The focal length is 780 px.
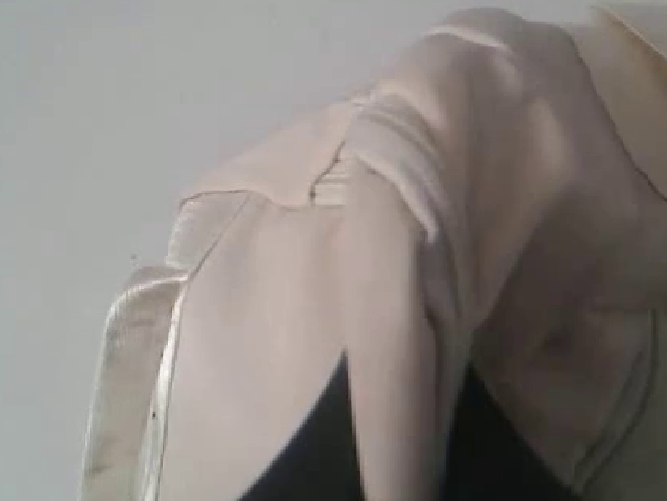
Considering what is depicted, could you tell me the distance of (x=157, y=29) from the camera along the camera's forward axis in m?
0.319

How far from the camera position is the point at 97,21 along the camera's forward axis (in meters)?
0.317

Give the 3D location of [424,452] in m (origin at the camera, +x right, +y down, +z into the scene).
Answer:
(0.010, 0.022, 0.088)

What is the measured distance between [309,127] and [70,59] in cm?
9.7

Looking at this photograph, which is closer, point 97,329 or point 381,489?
point 381,489

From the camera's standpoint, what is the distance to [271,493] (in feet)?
0.263

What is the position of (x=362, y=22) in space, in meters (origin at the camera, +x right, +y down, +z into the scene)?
(0.013, -0.099, 0.332)

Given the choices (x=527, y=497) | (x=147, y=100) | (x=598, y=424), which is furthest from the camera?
(x=147, y=100)

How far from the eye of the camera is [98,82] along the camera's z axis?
0.310 metres

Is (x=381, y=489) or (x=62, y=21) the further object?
(x=62, y=21)

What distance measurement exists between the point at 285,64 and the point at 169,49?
46 mm

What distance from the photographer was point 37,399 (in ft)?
0.918

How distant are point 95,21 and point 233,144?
0.246 ft

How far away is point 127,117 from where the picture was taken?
0.308m

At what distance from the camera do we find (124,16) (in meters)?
0.319

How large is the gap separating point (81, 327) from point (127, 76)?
0.326 ft

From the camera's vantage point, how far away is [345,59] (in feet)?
1.072

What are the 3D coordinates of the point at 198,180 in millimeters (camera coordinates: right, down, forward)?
(-52, -27, 304)

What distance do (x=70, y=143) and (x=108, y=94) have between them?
0.080ft

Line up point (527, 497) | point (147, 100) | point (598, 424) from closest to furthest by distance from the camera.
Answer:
point (527, 497) < point (598, 424) < point (147, 100)

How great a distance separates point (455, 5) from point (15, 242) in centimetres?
20.6

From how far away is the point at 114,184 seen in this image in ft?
0.988

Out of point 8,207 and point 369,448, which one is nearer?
point 369,448
